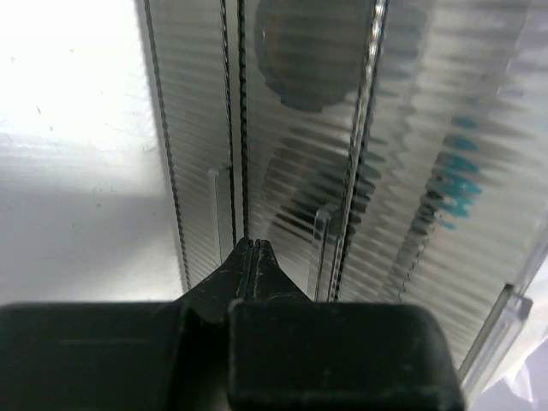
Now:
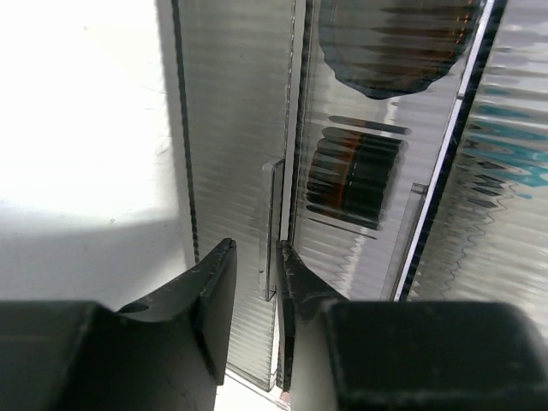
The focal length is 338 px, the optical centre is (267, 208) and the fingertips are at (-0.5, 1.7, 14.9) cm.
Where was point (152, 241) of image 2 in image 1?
[140, 221]
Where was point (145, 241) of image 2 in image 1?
[132, 221]
